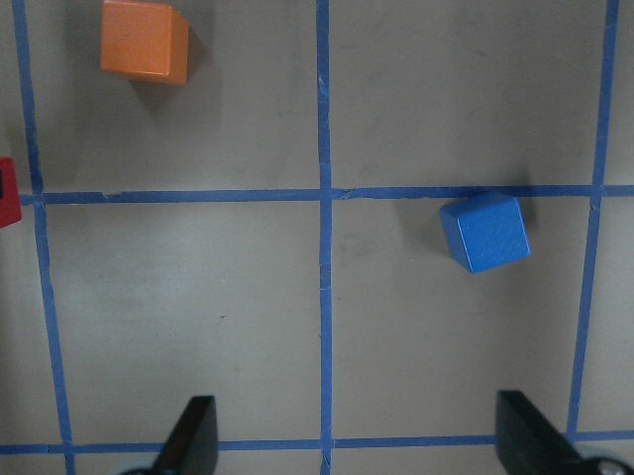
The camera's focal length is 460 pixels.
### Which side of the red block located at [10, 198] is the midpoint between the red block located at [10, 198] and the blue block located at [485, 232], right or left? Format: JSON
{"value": "right"}

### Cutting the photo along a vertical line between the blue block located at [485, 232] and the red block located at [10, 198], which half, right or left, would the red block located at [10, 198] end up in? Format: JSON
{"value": "left"}

